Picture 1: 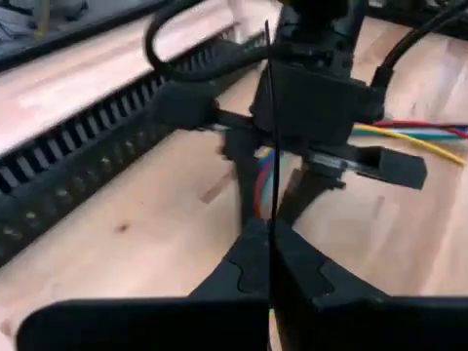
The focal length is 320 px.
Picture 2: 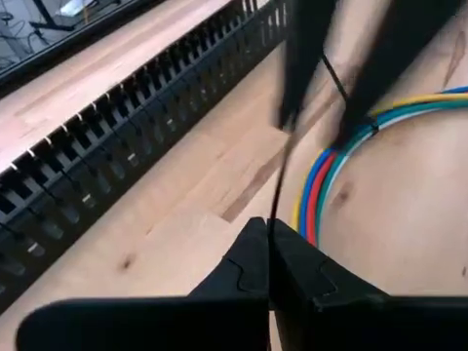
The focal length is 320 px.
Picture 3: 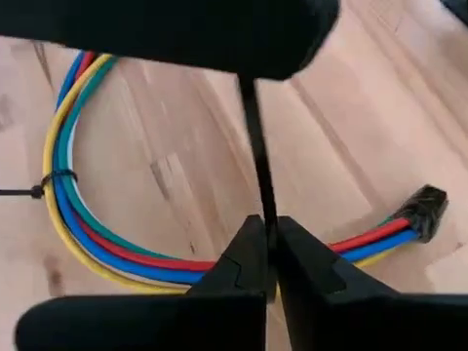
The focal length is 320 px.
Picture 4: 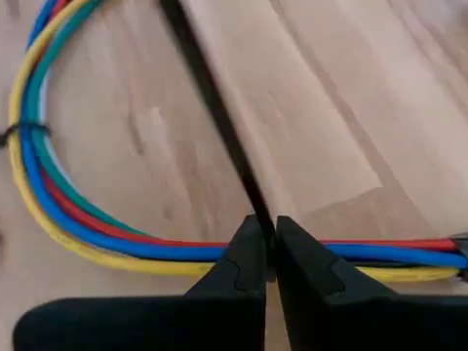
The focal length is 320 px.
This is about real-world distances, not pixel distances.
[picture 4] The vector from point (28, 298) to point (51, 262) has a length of 14mm.
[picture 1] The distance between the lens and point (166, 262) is 237mm.
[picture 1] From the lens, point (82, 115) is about 299mm away.
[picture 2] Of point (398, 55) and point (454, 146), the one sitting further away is point (454, 146).
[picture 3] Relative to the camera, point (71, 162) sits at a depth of 189mm.
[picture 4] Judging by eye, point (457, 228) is 127mm from the camera.
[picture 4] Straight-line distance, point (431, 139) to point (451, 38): 64mm.
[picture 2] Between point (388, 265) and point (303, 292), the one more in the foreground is point (303, 292).
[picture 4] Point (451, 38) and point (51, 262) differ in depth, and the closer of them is point (51, 262).
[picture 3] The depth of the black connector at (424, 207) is 152mm.
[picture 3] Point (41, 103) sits 208mm from the camera.
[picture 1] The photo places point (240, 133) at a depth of 225mm.
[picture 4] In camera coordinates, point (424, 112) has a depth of 147mm.
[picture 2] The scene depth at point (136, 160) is 242mm.
